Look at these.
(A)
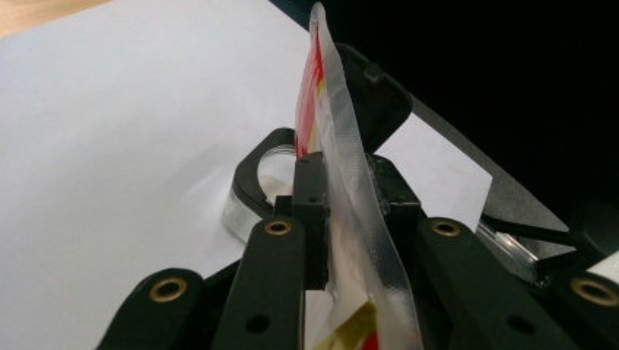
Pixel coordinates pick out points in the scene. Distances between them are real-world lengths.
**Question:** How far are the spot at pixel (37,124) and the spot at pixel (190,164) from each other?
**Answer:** 13 centimetres

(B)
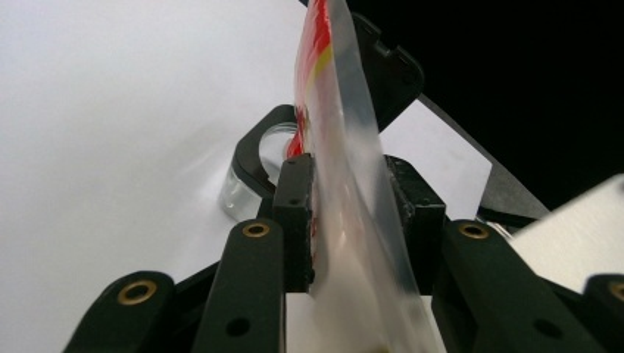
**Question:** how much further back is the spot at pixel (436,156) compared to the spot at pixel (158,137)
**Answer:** 13 centimetres

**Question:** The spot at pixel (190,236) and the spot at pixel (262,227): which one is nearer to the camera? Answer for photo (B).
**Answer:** The spot at pixel (262,227)

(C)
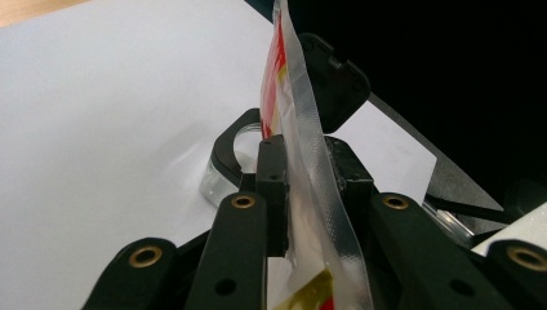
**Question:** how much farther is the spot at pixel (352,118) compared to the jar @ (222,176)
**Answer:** 19 centimetres

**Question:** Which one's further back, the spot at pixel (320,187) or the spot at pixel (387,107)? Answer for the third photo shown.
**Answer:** The spot at pixel (387,107)

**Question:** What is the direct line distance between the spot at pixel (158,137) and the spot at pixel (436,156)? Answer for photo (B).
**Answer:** 32 centimetres

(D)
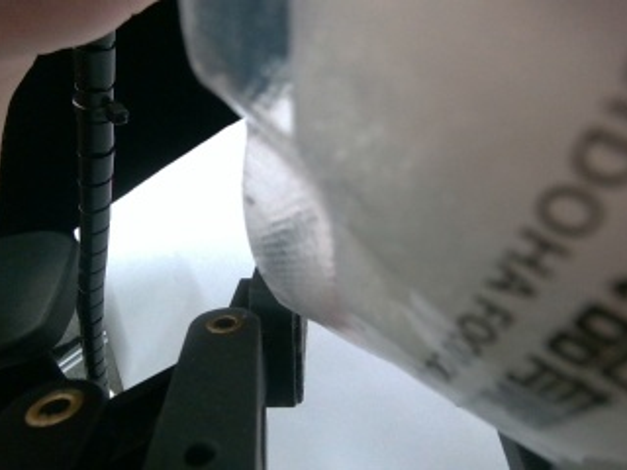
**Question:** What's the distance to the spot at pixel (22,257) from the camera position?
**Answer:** 25 centimetres

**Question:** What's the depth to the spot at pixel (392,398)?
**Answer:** 22 centimetres

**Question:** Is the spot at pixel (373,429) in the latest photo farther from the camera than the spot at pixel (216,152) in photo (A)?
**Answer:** No

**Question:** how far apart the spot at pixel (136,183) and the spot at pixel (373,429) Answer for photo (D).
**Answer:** 33 centimetres

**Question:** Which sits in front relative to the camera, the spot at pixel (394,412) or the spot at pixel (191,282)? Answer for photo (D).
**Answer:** The spot at pixel (394,412)

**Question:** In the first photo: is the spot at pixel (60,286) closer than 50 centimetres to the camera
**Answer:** Yes

